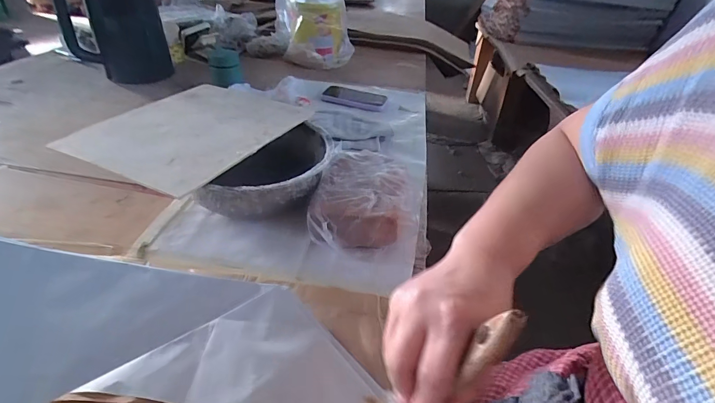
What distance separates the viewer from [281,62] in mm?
1050

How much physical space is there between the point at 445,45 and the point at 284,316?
64.73 inches

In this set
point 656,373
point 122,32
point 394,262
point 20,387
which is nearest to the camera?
point 656,373

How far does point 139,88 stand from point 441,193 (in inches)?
49.84

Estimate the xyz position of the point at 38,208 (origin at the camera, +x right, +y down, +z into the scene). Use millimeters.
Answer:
(-437, 10, 495)

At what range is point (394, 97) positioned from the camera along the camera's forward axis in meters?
0.885

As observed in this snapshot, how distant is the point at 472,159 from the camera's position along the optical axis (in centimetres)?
194.4

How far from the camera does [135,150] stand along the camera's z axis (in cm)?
46.3

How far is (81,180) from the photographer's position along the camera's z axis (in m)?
0.545

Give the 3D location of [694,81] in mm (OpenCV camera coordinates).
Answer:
(200, -71, 215)

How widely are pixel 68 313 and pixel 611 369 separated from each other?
16.09 inches

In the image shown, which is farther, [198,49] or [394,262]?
[198,49]

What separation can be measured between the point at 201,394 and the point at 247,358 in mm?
43

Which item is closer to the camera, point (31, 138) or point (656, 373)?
point (656, 373)

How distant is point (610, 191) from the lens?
29.1 cm

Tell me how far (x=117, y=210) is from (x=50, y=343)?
240 mm

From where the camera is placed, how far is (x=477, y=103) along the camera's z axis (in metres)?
2.505

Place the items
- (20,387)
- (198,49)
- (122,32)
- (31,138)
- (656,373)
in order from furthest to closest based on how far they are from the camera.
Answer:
(198,49) → (122,32) → (31,138) → (20,387) → (656,373)

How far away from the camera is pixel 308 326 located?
0.348 metres

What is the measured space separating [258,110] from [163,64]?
49.2 centimetres

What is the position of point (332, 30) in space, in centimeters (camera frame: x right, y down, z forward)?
(-6.8, -46.8, 99.4)

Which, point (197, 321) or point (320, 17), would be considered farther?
point (320, 17)

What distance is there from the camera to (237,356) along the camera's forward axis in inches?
11.96
